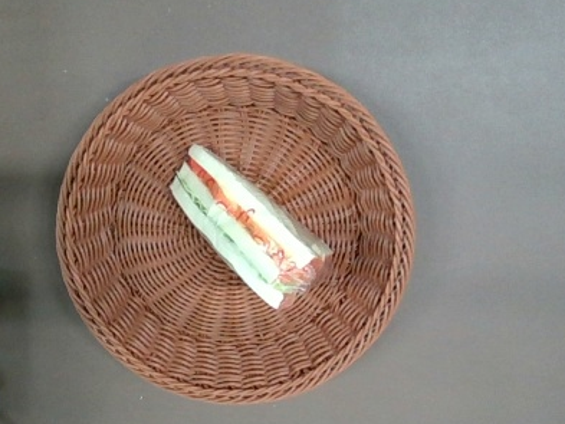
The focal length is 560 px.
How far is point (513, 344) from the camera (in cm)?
52.6
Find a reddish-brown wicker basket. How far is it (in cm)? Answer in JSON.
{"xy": [153, 292], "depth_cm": 51.7}
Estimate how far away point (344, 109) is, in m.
0.416
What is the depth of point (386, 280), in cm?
45.9
